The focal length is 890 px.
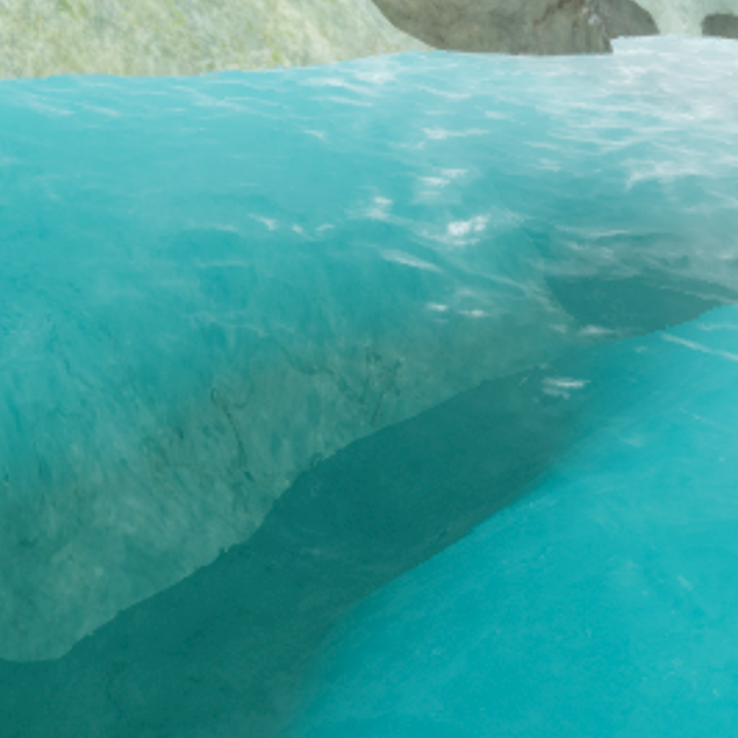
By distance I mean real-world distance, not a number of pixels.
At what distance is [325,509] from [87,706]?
6524mm

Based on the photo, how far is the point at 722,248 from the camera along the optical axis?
29084 mm

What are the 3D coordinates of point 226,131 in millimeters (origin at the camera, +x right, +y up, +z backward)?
(-3087, 4949, -18577)

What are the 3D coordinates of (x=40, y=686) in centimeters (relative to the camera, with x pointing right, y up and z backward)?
(-497, -484, -1256)

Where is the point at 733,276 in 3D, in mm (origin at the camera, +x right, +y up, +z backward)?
(9761, 2524, -27932)

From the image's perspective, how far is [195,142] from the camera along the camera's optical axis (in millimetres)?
17991

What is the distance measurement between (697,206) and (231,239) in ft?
56.4

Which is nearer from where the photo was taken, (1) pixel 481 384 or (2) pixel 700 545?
(2) pixel 700 545

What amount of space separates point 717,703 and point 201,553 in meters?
8.91

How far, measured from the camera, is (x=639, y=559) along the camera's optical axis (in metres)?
9.69

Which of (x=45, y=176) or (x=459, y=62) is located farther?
(x=459, y=62)

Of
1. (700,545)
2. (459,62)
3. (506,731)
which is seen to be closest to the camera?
(506,731)

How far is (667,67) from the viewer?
30851 millimetres

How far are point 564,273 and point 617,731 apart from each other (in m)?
18.1

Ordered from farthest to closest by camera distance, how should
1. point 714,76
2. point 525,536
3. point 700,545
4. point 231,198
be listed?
point 714,76 → point 231,198 → point 525,536 → point 700,545

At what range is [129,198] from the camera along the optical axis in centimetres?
1647

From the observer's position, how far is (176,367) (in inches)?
618

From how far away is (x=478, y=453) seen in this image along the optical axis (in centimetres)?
1842

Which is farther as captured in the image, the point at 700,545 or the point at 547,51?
the point at 547,51

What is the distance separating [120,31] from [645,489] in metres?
13.7

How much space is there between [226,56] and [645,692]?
1582 centimetres

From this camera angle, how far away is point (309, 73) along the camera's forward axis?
2076 centimetres

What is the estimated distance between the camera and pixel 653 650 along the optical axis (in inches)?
329
